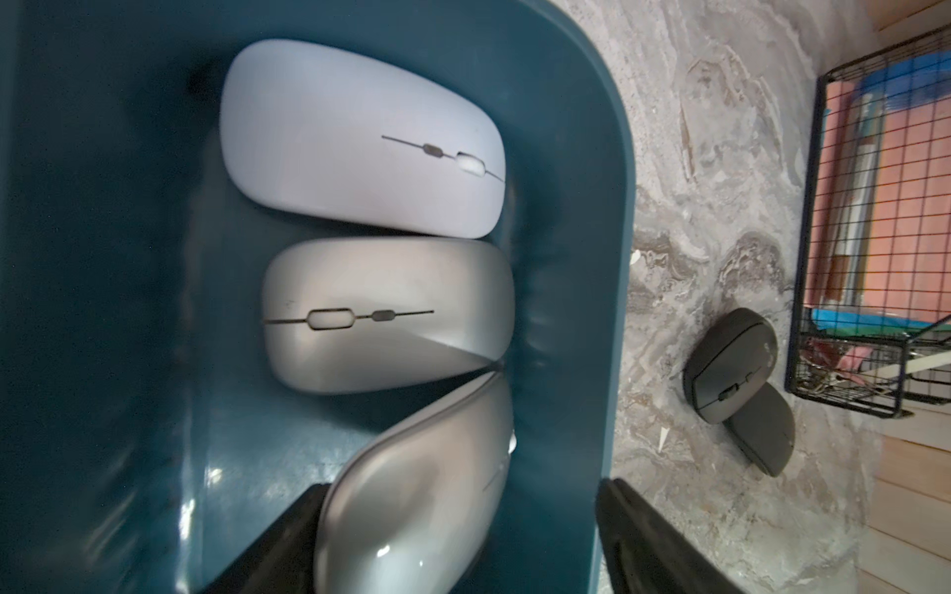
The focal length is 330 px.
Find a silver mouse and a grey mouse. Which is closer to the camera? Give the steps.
Silver mouse: at (388, 312), depth ≈ 12.7 cm
Grey mouse: at (731, 364), depth ≈ 24.5 cm
Compare the depths: 12.7 < 24.5
Closer to the camera: silver mouse
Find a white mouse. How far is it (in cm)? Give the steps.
Pixel: (348, 141)
Edges: (220, 113), (504, 163)
Size in pixels = √((504 - 220)² + (163 - 113)²) = 288 px
True size ≈ 10.6 cm
Depth = focal length × true size / size in pixels = 330 × 10.6 / 288 = 12.1 cm
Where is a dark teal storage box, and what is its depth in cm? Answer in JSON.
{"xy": [163, 448], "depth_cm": 11.4}
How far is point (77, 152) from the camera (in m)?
0.073
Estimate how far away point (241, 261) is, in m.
0.125
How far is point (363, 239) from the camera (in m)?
0.126
